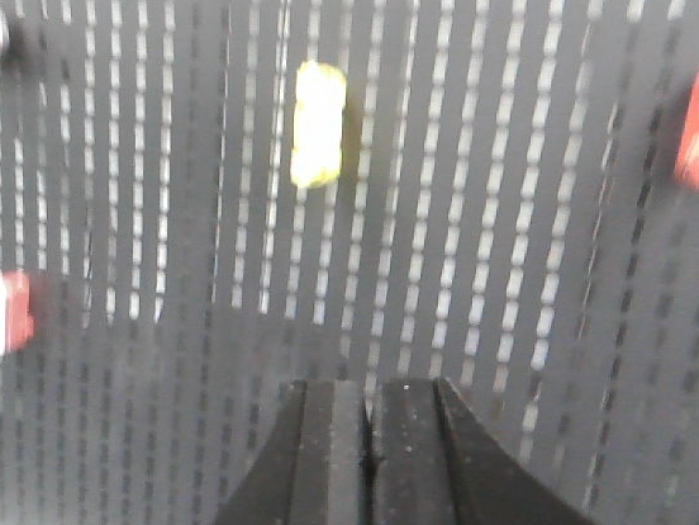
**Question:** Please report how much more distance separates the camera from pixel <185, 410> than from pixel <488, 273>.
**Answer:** My estimate is 0.066 m.

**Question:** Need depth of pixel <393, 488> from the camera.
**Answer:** Somewhere near 0.084 m.

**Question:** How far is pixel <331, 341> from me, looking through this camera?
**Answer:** Its depth is about 0.330 m.

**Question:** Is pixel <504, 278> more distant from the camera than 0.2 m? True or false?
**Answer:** true

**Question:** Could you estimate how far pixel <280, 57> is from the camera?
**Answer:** It's 0.319 m away.

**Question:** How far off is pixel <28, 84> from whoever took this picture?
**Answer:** Depth: 0.367 m.

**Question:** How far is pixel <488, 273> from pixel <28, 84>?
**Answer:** They're about 0.280 m apart.

